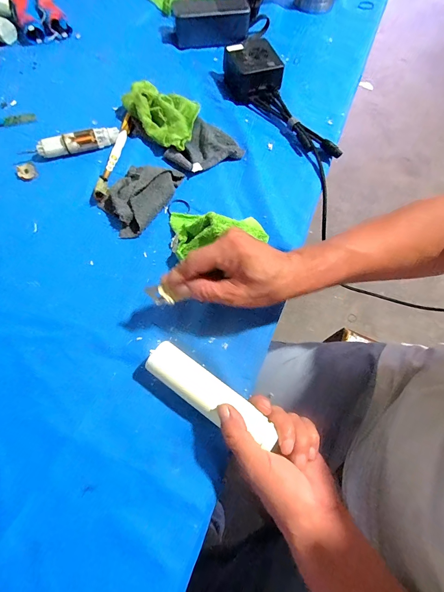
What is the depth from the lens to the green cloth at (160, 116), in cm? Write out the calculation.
Edge pixels: (121, 98), (193, 129)
Real size across the line of sight ≈ 11.6 cm
Size in the image = √((193 - 121)² + (129 - 98)²) = 78 px
Focal length ≈ 300 px
Depth = focal length · real size / size in the image = 300 · 11.6 / 78 = 44.6 cm
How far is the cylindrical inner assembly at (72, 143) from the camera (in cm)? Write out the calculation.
Edge pixels: (35, 150), (119, 133)
Real size across the line of sight ≈ 12.1 cm
Size in the image = √((119 - 35)² + (150 - 133)²) = 86 px
Depth = focal length · real size / size in the image = 300 · 12.1 / 86 = 42.2 cm
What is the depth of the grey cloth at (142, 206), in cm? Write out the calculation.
Edge pixels: (180, 172), (120, 237)
Real size across the line of sight ≈ 11.7 cm
Size in the image = √((180 - 120)² + (237 - 172)²) = 88 px
Depth = focal length · real size / size in the image = 300 · 11.7 / 88 = 39.9 cm
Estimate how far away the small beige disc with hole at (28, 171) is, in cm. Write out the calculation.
Edge pixels: (15, 172), (37, 172)
Real size across the line of sight ≈ 3.0 cm
Size in the image = 37 - 15 = 22 px
Depth = focal length · real size / size in the image = 300 · 3.0 / 22 = 40.9 cm
